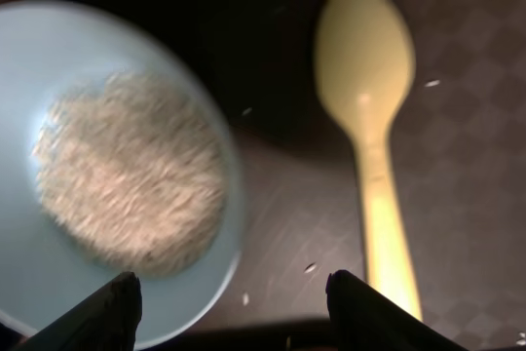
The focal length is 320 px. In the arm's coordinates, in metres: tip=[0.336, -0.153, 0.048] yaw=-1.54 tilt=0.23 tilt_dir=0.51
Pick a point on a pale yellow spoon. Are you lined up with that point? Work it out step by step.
Pale yellow spoon: at (363, 47)
Where the gripper would land: (241, 219)
Offset right in the picture: about 0.045 m
Offset up in the picture: about 0.074 m
Picture right, in the arm's axes = (cos(yaw), sin(yaw)) = (cos(-1.54), sin(-1.54)) = (0.031, -1.000)
Picture up, in the arm's axes = (-sin(yaw), cos(yaw)) = (1.000, 0.031)
Move = offset right * picture right + offset up * picture up = 0.045 * (0.031, -1.000) + 0.074 * (1.000, 0.031) = (0.075, -0.043) m
New position = tip + move = (0.336, -0.153) + (0.075, -0.043) = (0.411, -0.196) m
Distance to move = sqrt(0.075^2 + (-0.043)^2) = 0.086 m
Lined up (within 0.02 m)? 0.086 >= 0.02, so no
